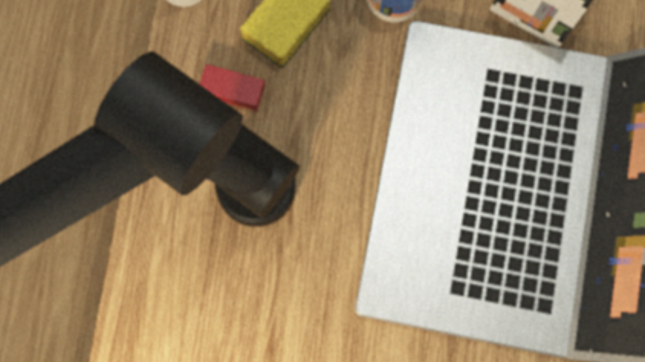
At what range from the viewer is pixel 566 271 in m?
1.090

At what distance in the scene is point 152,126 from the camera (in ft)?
2.068

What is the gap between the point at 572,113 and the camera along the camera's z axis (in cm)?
112.7

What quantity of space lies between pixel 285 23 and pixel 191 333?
1.185 ft

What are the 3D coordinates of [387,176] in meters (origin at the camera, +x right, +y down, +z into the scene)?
(0.072, -0.005, 1.109)

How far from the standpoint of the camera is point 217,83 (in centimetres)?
112.1

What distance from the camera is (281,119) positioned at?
113.4 centimetres

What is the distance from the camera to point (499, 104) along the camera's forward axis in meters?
1.128

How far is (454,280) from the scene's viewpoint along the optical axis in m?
1.085

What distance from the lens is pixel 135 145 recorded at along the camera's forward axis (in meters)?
0.640

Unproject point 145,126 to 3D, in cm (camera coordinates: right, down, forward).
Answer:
(-11.3, -3.5, 63.1)

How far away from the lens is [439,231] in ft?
3.600

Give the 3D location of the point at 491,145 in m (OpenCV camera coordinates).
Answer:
(0.190, -0.040, 1.119)
